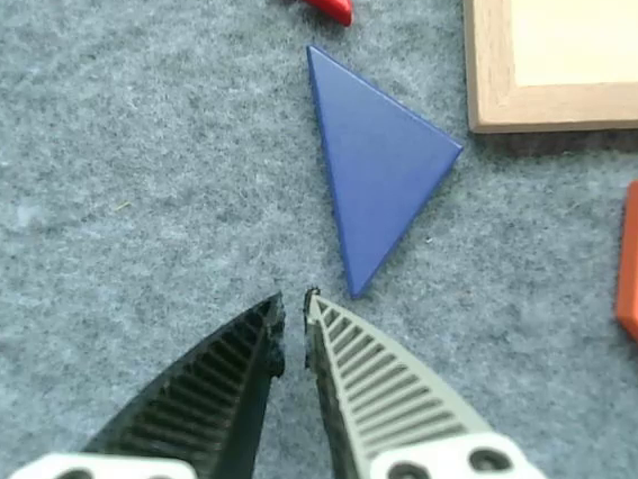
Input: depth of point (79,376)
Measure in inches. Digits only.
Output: 5.3
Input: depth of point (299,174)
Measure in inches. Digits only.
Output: 5.3
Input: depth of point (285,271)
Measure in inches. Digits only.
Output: 5.3
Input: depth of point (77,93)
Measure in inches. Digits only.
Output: 5.4
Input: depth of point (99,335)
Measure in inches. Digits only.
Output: 5.3
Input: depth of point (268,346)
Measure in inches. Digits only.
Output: 4.4
